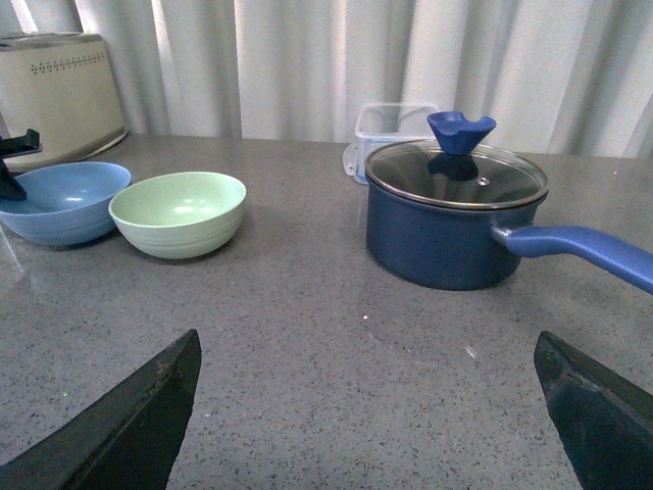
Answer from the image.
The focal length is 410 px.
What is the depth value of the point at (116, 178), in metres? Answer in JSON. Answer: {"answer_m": 0.497}
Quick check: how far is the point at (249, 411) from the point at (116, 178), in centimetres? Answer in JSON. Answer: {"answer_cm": 36.8}
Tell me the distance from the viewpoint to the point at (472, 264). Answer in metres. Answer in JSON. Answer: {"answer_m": 0.357}
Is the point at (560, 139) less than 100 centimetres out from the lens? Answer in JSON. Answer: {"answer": true}
